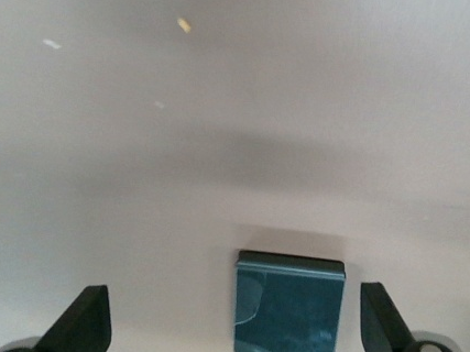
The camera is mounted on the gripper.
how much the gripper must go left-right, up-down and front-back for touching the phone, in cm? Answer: 2.8 cm right, 6.8 cm down, 10.8 cm forward
